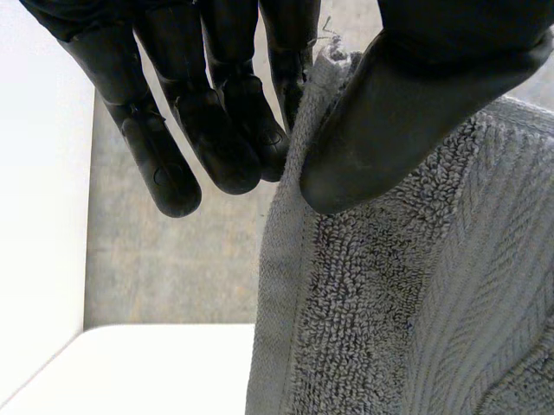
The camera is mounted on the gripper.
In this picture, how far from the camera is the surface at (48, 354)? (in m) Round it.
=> Its depth is about 0.47 m.
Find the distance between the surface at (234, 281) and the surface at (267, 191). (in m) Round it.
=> I get 0.19 m.
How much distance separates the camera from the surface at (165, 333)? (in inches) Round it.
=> Around 23 in.
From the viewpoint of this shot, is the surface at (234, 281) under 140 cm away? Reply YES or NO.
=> YES
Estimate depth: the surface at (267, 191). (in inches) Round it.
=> That's 26 in.
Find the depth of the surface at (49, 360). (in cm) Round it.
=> 48 cm.
